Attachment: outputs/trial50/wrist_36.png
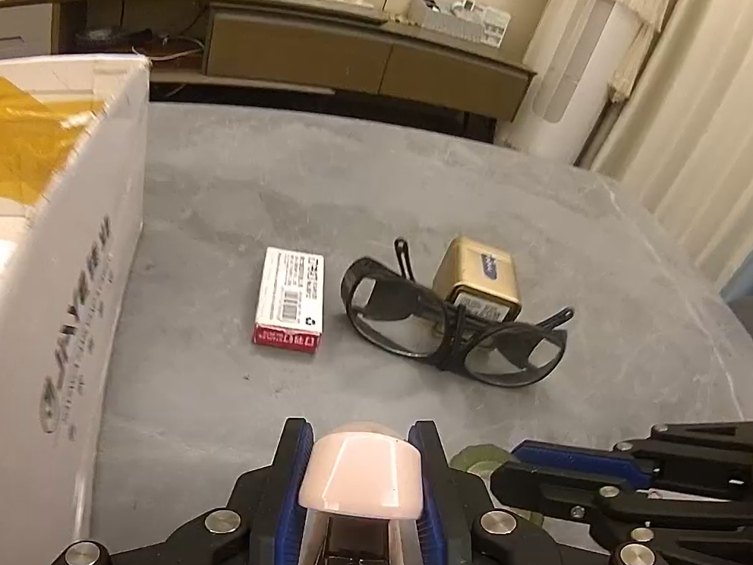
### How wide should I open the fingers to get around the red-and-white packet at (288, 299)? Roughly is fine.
37 millimeters

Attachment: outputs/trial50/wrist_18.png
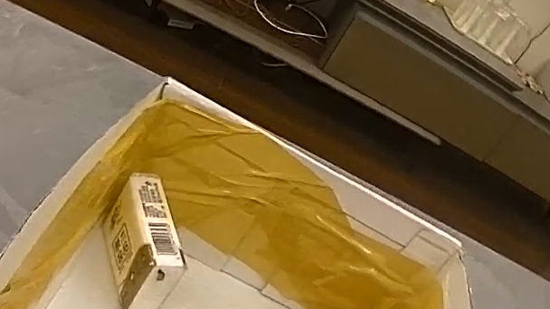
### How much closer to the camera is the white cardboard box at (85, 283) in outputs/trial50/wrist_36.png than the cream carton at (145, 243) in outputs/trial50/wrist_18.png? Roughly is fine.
156 millimeters

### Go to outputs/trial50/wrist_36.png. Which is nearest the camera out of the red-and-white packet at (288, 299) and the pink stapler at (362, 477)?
The pink stapler

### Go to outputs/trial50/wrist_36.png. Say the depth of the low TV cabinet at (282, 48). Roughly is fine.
1238 millimeters

